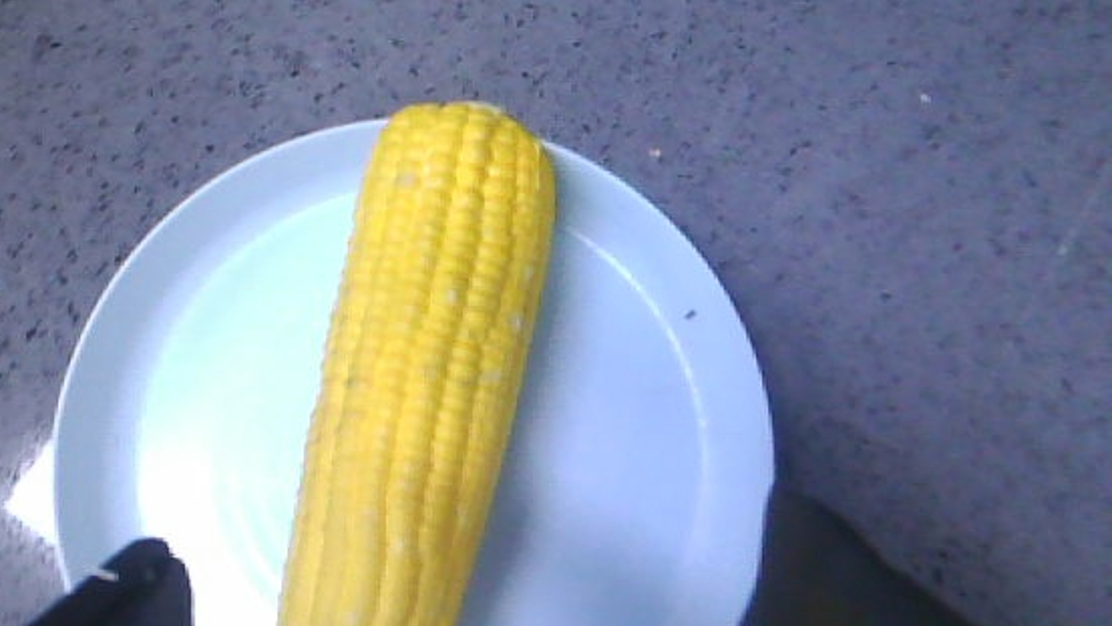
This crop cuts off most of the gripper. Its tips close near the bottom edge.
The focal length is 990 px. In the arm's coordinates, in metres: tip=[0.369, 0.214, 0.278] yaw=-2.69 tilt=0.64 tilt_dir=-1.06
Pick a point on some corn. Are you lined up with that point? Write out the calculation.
Corn: pixel (453, 222)
Going straight down, the gripper lands at: (512, 610)
Gap right in the picture ≈ -0.010 m
Gap up in the picture ≈ 0.088 m
Picture right, in the arm's axes = (cos(yaw), sin(yaw)) = (cos(-2.69), sin(-2.69)) = (-0.900, -0.436)
Picture up, in the arm's axes = (-sin(yaw), cos(yaw)) = (0.436, -0.900)
Move = gap right × picture right + gap up × picture up = -0.010 × (-0.900, -0.436) + 0.088 × (0.436, -0.900) = (0.047, -0.075) m
New position = tip + move = (0.369, 0.214) + (0.047, -0.075) = (0.416, 0.139) m
Length of the move = √(0.047² + (-0.075)²) = 0.089 m
Lined up (within 0.02 m)? 0.089 ≥ 0.02, so no
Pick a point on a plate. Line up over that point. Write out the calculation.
Plate: pixel (614, 580)
Going straight down, the gripper lands at: (512, 610)
Gap right in the picture ≈ 0.027 m
Gap up in the picture ≈ 0.007 m
Picture right, in the arm's axes = (cos(yaw), sin(yaw)) = (cos(-2.69), sin(-2.69)) = (-0.900, -0.436)
Picture up, in the arm's axes = (-sin(yaw), cos(yaw)) = (0.436, -0.900)
Move = gap right × picture right + gap up × picture up = 0.027 × (-0.900, -0.436) + 0.007 × (0.436, -0.900) = (-0.021, -0.018) m
New position = tip + move = (0.369, 0.214) + (-0.021, -0.018) = (0.348, 0.196) m
Length of the move = √((-0.021)² + (-0.018)²) = 0.028 m
Lined up already (within 0.02 m)? 0.028 ≥ 0.02, so no
